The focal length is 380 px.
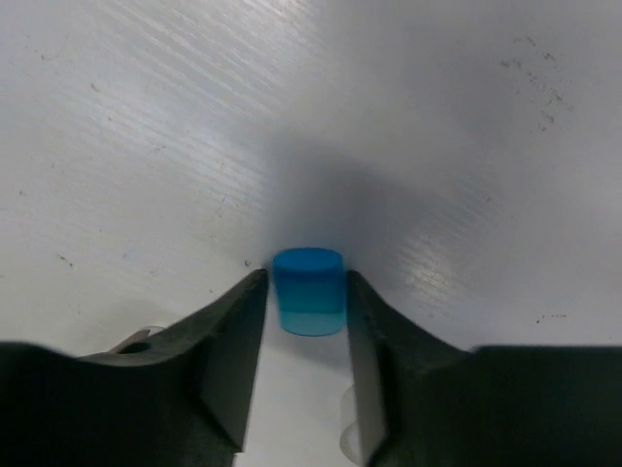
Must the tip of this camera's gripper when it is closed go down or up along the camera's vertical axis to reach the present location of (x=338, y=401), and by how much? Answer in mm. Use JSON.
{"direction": "down", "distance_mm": 65}

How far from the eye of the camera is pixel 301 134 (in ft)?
0.398

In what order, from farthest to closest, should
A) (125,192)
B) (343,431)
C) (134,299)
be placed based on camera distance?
(343,431), (134,299), (125,192)

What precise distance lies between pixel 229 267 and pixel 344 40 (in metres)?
0.091

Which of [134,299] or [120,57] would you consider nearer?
[120,57]

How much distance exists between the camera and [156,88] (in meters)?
0.117

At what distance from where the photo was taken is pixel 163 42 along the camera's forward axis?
0.362ft

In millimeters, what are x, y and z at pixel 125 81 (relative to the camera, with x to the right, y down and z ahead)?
(-60, -46, 117)

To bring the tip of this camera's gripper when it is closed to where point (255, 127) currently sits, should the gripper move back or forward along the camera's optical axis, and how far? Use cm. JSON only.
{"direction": "back", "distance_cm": 2.8}

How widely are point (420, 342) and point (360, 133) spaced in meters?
0.068

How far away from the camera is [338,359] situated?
17.2 centimetres

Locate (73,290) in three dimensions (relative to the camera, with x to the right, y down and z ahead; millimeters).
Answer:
(-106, 26, 163)

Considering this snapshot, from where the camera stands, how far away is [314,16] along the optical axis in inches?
4.10

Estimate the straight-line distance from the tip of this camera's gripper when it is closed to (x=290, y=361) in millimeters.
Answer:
49

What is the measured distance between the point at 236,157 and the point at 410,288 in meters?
0.081

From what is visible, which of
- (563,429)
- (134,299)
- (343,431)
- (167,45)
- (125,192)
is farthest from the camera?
(343,431)

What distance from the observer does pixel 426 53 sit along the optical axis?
107 mm

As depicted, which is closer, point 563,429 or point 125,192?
point 563,429

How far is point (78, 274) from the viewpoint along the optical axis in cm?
15.8

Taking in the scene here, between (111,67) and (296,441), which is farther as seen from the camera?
(296,441)

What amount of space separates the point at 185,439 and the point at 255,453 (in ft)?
0.574

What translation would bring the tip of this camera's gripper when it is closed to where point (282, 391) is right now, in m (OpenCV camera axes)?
(-0.012, 0.060, 0.037)

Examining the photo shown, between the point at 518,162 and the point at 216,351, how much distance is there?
105 mm

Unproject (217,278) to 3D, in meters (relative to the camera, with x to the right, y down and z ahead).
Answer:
(-0.041, 0.019, 0.154)

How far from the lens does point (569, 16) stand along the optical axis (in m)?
0.100

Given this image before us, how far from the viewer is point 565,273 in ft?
0.459

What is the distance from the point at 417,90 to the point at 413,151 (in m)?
0.018
